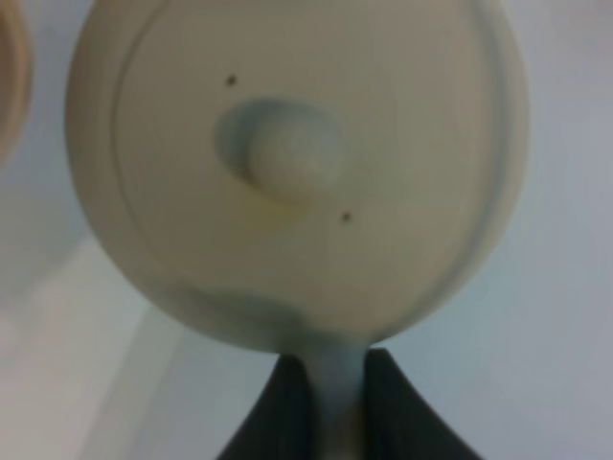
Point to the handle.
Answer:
[329,368]

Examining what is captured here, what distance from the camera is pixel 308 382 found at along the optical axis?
0.342 feet

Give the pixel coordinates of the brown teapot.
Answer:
[297, 164]

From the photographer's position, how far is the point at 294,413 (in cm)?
9.2

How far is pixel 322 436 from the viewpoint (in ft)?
0.347

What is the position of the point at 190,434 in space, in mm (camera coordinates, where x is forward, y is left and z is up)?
(252, 51, -87)

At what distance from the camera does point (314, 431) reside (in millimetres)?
105

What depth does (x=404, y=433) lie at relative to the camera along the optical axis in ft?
0.278

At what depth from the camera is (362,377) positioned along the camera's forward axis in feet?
0.352

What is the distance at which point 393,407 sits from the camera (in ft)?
0.300

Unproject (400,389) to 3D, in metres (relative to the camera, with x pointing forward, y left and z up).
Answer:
(0.098, -0.015, -0.027)

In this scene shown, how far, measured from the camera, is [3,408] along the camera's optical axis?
0.729 ft
